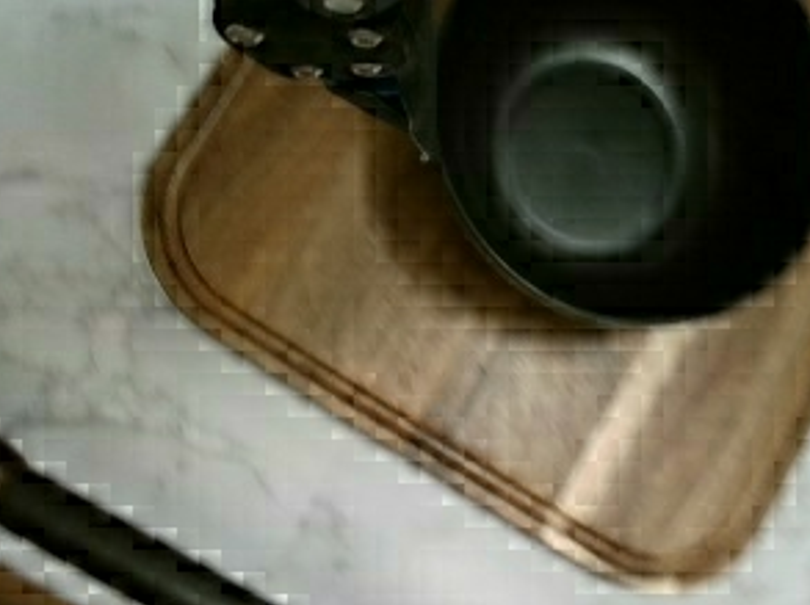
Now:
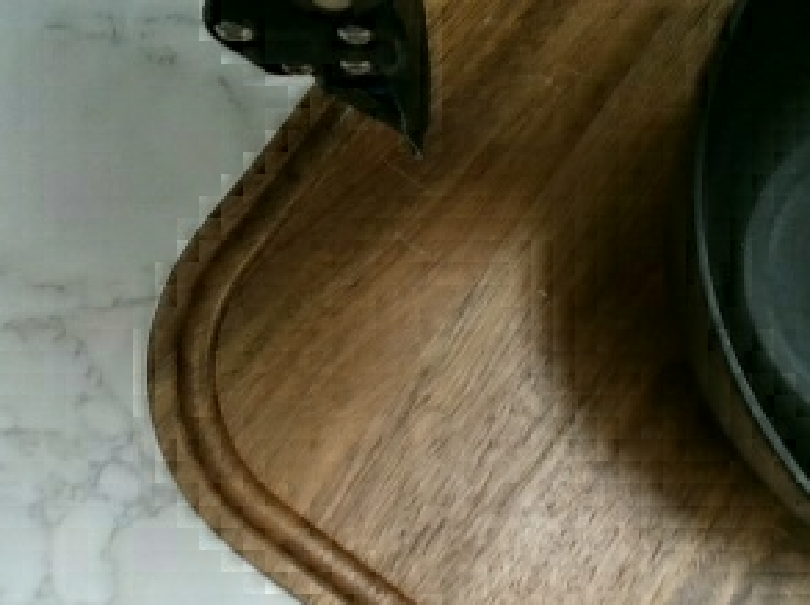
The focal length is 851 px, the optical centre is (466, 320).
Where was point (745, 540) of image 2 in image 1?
[502, 311]
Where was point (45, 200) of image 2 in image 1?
[63, 131]
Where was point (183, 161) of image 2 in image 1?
[148, 102]
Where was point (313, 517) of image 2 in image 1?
[251, 312]
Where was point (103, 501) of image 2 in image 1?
[120, 312]
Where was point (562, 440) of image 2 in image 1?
[392, 261]
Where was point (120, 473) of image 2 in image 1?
[128, 295]
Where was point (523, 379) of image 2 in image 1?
[367, 226]
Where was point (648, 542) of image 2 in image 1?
[444, 316]
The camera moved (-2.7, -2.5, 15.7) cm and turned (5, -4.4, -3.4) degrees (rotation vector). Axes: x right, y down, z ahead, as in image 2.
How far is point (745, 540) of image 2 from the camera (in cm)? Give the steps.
Same point in image 1: (502, 311)
Lens distortion: small
Without the rotation = (502, 311) rotated by (-5, 4.4, 3.4) degrees = (566, 390)
Shift in x = 566 - 745 = -179 px
Pixels from centre = 566 - 466 = 100 px
Depth = (focal length * move right - pixels from centre * move ahead) / shift = (851 * (-2.7) - 100 * 15.7) / (-179) = (-2297.7 - 1570) / (-179) = -3867.7 / (-179) = 21.6 cm
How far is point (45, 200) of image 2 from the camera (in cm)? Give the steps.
Same point in image 1: (63, 131)
Lens distortion: small
Without the rotation = (63, 131) rotated by (-5, 4.4, 3.4) degrees = (155, 192)
Shift in x = 155 - 45 = 110 px
Pixels from centre = 155 - 466 = -311 px
Depth = (focal length * move right - pixels from centre * move ahead) / shift = (851 * (-2.7) - (-311) * 15.7) / 110 = (-2297.7 - (-4882.7)) / 110 = 2585 / 110 = 23.5 cm
